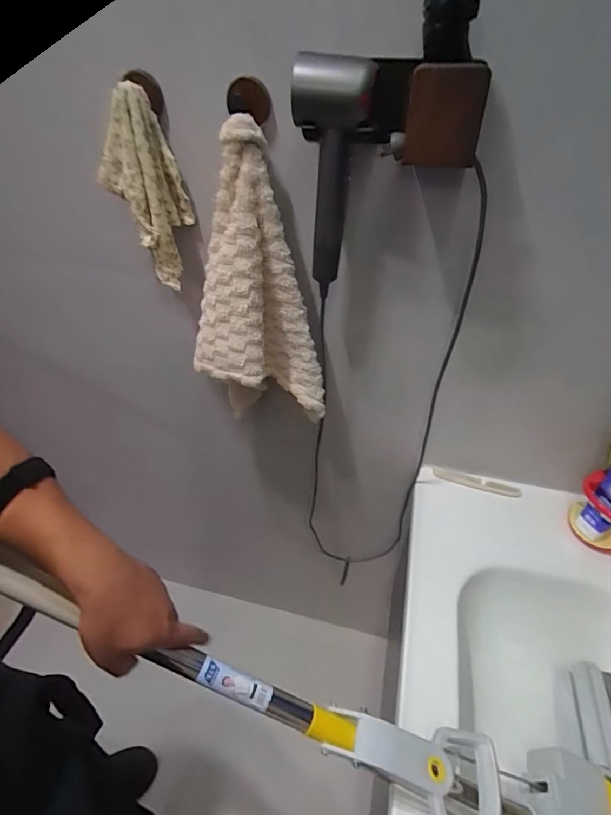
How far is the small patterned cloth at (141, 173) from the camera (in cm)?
61.8
